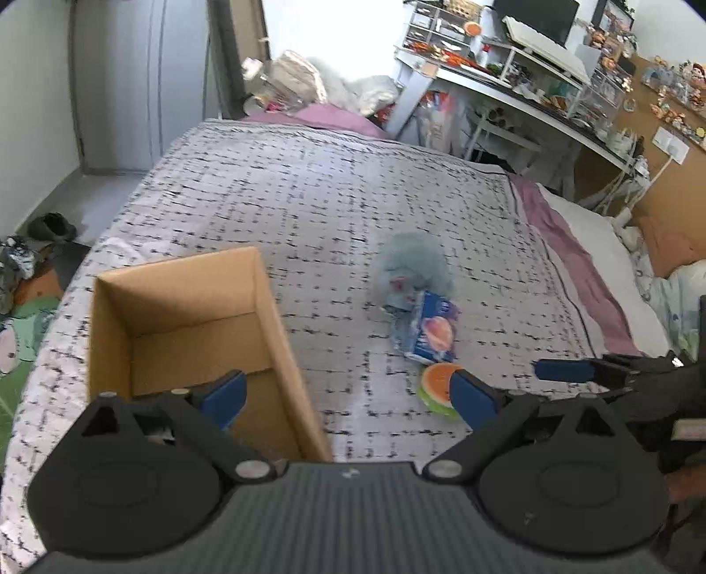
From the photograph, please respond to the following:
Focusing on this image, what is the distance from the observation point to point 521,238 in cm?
57.5

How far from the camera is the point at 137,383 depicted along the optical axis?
0.258m

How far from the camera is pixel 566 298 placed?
49.4 centimetres

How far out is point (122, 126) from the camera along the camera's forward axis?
3.464ft

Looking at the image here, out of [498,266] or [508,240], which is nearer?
[498,266]

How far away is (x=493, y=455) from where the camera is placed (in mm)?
63

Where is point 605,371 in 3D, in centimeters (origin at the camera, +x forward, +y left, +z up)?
(18.8, -19.3, -5.9)

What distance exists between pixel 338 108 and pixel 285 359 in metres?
0.782

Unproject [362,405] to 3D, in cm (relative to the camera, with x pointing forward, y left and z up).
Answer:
(30.2, -1.2, -10.7)

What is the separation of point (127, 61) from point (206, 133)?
2.897ft

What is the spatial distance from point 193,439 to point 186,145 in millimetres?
649

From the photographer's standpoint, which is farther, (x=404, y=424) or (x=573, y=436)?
(x=404, y=424)

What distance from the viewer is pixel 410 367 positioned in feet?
1.099

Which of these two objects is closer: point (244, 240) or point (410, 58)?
point (244, 240)

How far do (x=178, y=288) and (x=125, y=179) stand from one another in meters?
1.399

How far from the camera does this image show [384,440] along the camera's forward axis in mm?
280

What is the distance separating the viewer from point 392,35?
35.22 inches

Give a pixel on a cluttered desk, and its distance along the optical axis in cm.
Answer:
[521, 88], 76.3 cm
